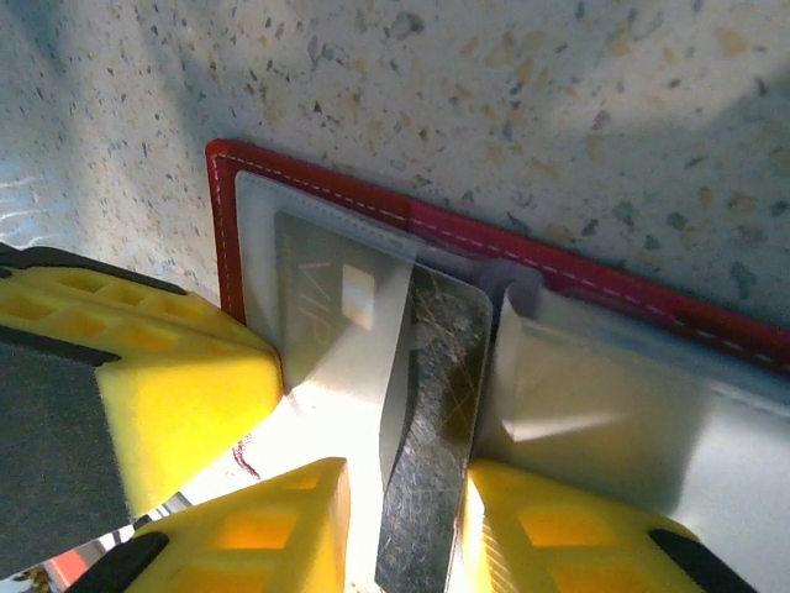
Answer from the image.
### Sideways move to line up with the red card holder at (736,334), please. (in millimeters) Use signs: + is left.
-39

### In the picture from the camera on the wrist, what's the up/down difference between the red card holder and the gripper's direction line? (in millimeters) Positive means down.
-43

